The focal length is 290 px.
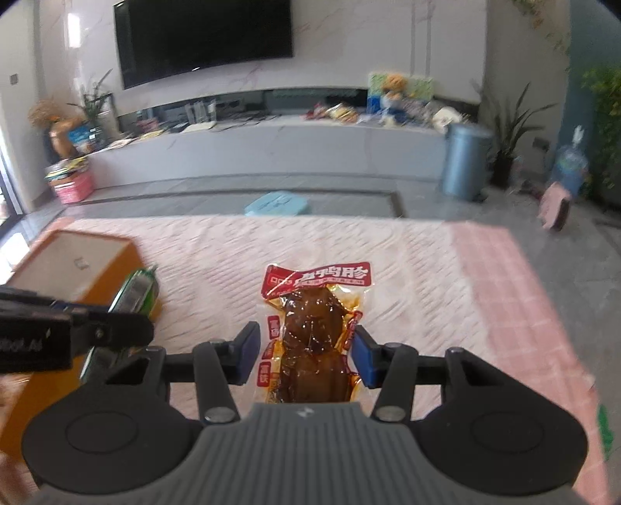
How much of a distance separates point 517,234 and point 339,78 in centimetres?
134.3

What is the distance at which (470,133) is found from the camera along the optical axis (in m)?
1.194

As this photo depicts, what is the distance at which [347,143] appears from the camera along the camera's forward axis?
1.522m

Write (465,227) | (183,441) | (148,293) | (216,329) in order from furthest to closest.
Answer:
(465,227), (216,329), (148,293), (183,441)

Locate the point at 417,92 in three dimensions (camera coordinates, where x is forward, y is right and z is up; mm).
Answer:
(1461, 679, 1030)

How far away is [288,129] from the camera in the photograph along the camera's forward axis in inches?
59.11

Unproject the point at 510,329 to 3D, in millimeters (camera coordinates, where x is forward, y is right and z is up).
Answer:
(311, 274, -91)

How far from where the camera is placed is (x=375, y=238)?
471 mm

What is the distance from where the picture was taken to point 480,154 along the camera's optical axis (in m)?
1.230

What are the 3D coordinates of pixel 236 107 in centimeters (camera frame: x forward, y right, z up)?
(167.1, -45.2, 100.4)

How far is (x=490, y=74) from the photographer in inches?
51.19

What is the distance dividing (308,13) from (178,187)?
1334mm

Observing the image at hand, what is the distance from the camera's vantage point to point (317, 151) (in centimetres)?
157.4

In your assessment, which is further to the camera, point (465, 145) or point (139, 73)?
point (139, 73)

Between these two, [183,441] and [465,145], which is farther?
[465,145]

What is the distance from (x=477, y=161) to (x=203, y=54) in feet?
5.520

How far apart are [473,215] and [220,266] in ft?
4.376

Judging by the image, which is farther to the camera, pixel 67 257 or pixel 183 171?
pixel 183 171

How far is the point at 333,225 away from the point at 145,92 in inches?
77.37

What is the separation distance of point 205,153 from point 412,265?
5.214ft

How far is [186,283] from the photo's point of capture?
1.333ft

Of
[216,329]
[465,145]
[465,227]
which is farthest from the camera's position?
[465,145]

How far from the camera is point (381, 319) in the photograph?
34.4 cm
